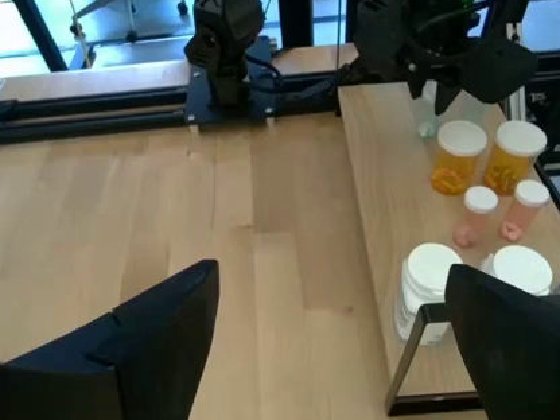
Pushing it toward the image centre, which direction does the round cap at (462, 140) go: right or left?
left
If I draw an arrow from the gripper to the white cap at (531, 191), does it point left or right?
right
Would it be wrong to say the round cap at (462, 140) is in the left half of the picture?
yes
